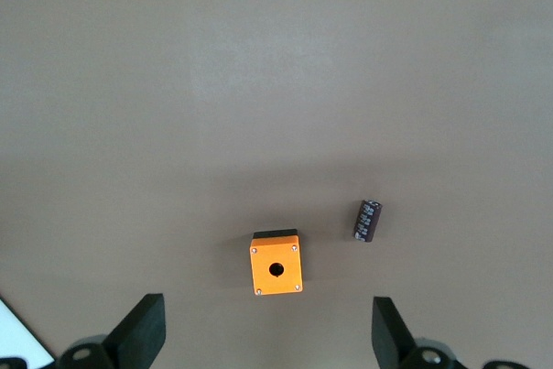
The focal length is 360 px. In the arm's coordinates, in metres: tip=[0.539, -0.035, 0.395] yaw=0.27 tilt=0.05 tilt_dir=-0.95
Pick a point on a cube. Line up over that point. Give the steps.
Cube: at (275, 265)
Where the gripper would land: (281, 173)
Gap right in the image ≈ -0.012 m
Gap up in the image ≈ -0.134 m
Image right, in the arm's axes = (cos(yaw), sin(yaw)) = (cos(0.27), sin(0.27)) = (0.964, 0.267)
Image up, in the arm's axes = (-sin(yaw), cos(yaw)) = (-0.267, 0.964)
Move = gap right × image right + gap up × image up = -0.012 × (0.964, 0.267) + (-0.134) × (-0.267, 0.964) = (0.024, -0.132) m
Target = tip + move = (0.539, -0.035) + (0.024, -0.132) = (0.563, -0.167) m
Distance to move = √(0.024² + (-0.132)²) = 0.134 m
Already lined up (within 0.02 m)? 0.134 ≥ 0.02, so no
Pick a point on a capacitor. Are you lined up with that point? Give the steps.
Capacitor: at (367, 220)
Where the gripper would land: (281, 173)
Gap right in the image ≈ 0.132 m
Gap up in the image ≈ -0.072 m
Image right, in the arm's axes = (cos(yaw), sin(yaw)) = (cos(0.27), sin(0.27)) = (0.964, 0.267)
Image up, in the arm's axes = (-sin(yaw), cos(yaw)) = (-0.267, 0.964)
Move = gap right × image right + gap up × image up = 0.132 × (0.964, 0.267) + (-0.072) × (-0.267, 0.964) = (0.146, -0.034) m
Target = tip + move = (0.539, -0.035) + (0.146, -0.034) = (0.685, -0.069) m
Distance to move = √(0.146² + (-0.034)²) = 0.150 m
Lined up (within 0.02 m)? 0.150 ≥ 0.02, so no
